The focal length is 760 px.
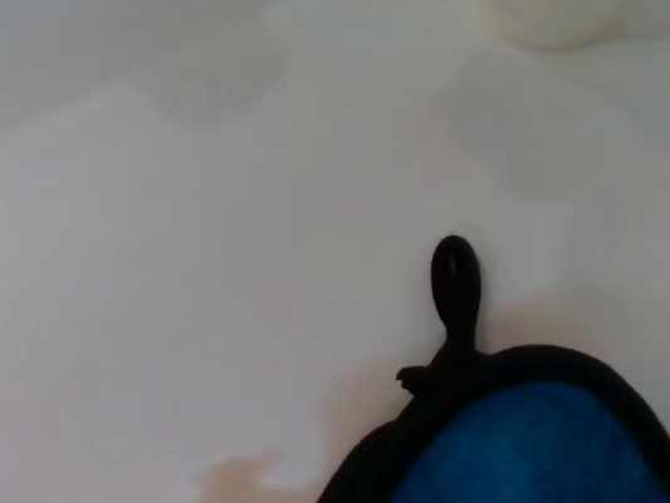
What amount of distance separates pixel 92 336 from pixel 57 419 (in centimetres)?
2.5

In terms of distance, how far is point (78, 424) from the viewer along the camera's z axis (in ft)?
0.704

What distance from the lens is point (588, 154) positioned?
0.223 metres

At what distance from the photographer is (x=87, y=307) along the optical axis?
23.0 cm

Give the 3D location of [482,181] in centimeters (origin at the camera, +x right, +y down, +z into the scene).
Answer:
(4.4, -2.1, 22.6)

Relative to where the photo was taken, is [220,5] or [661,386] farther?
[220,5]

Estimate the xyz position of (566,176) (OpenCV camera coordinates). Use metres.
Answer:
(0.067, -0.022, 0.222)

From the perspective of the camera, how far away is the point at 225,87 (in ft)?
0.842

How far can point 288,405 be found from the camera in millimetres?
206

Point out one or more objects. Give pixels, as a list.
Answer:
- rag (542,487)

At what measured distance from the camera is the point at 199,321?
0.222 metres

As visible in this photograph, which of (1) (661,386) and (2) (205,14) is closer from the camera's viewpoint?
(1) (661,386)

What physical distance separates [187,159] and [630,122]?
13.6cm

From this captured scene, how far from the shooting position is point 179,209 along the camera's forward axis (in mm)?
239

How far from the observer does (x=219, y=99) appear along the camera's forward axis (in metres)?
0.255

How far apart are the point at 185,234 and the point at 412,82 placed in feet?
0.284

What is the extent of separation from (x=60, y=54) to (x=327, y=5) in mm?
96
